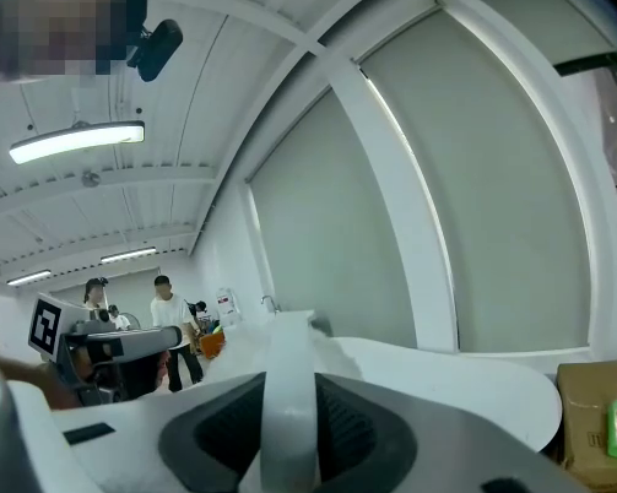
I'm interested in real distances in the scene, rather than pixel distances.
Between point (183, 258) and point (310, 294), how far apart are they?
4130 millimetres

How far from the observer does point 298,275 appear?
69.31 inches

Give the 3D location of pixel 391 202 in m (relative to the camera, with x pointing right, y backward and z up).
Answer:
(0.450, -0.980, 0.244)

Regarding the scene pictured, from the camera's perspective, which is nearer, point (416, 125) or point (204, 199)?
point (416, 125)

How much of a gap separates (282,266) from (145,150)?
1.943m

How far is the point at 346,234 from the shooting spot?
4.429ft

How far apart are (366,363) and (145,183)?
8.926 feet

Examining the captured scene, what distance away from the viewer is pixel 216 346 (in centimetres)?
258.5

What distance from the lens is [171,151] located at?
168.0cm

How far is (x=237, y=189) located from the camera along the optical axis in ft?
7.231

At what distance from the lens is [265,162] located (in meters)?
1.995

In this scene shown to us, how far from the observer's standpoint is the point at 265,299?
5.760 ft

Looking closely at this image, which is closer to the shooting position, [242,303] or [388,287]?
[388,287]

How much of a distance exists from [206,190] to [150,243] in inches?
86.24

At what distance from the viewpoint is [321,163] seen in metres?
1.451

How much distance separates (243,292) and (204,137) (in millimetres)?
1946

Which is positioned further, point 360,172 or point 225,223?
point 225,223

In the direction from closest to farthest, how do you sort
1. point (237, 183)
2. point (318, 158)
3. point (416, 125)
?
point (416, 125)
point (318, 158)
point (237, 183)

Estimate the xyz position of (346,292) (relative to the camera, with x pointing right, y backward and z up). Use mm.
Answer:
(295, -1378, -347)

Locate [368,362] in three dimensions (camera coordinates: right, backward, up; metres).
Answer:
(0.375, -0.957, -0.682)

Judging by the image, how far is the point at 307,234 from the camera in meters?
1.629

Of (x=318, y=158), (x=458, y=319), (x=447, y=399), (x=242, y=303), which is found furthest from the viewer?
(x=242, y=303)

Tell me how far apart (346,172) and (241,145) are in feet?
4.550
